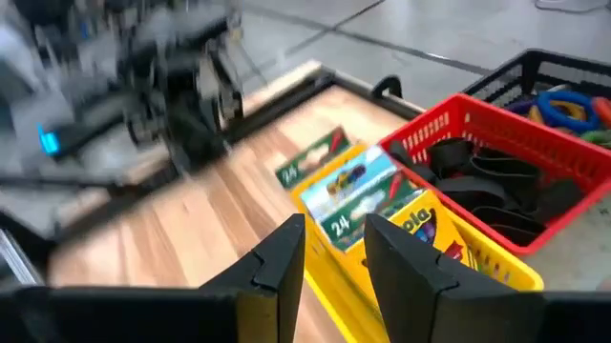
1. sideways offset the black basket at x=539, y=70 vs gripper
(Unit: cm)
From here, 23.9 cm right.
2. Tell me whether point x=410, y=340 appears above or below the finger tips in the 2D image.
In the 2D image, point x=410, y=340 is below the finger tips.
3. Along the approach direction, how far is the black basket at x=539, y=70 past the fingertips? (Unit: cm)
The black basket at x=539, y=70: 25.0 cm.
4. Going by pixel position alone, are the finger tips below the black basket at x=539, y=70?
Yes.
